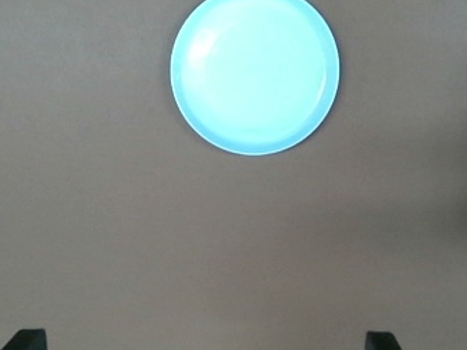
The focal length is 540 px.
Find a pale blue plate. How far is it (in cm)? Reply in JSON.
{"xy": [255, 61], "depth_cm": 60.2}
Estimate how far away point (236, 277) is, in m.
0.647
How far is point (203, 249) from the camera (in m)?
0.644
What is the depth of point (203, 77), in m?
0.606
